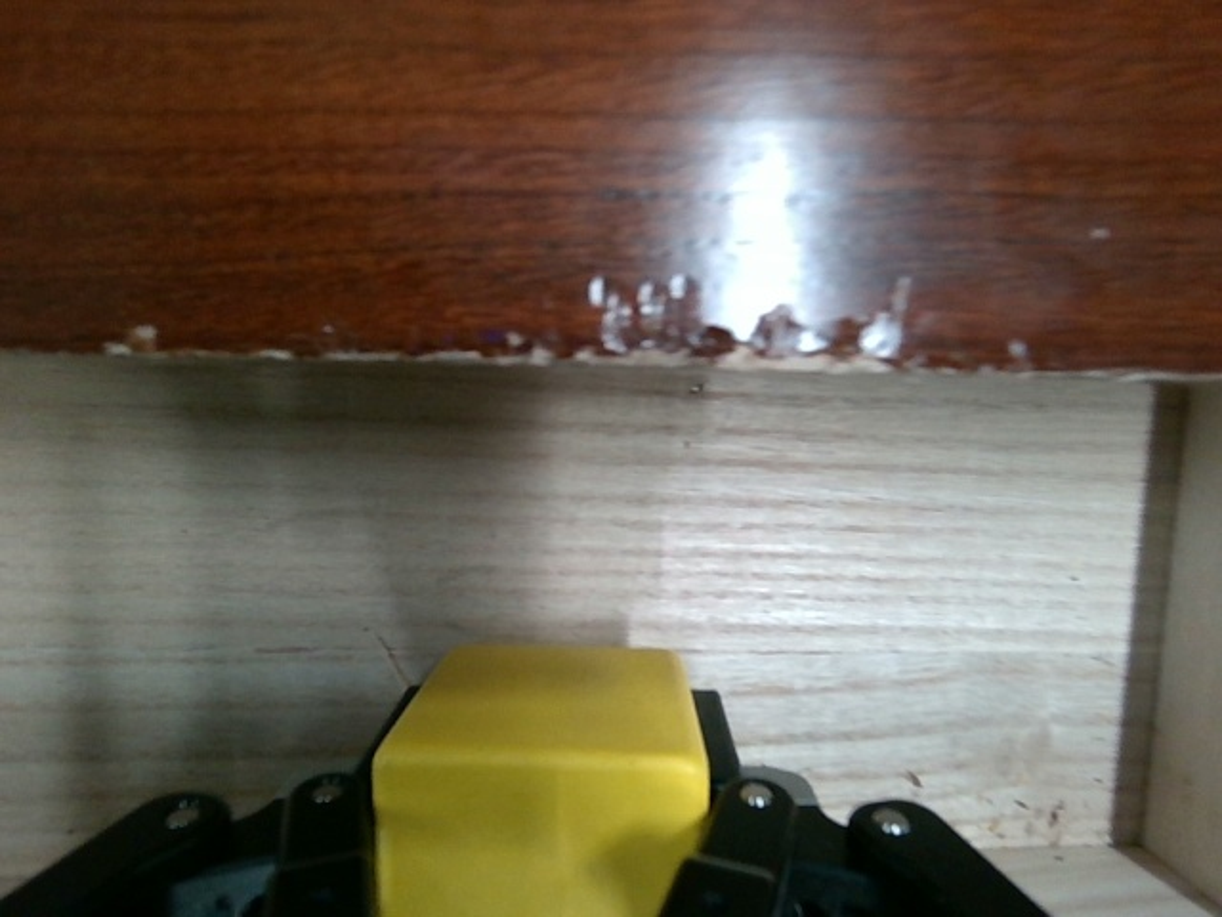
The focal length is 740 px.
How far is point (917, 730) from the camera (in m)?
0.192
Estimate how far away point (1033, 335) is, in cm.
9.5
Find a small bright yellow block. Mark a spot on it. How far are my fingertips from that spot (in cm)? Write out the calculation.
Where the fingertips would meet: at (566, 730), depth ≈ 16.4 cm
Small bright yellow block: at (541, 774), depth ≈ 11.0 cm
Forward = object depth − fingertip depth = 11.0 − 16.4 = -5.4 cm
Right of the fingertips ≈ 0.0 cm
Down from the fingertips ≈ -1.3 cm
Straight-line distance = √(forward² + right² + down²) = √((-5.4)² + 0.0² + (-1.3)²) = 5.6 cm
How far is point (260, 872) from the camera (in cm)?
10.4
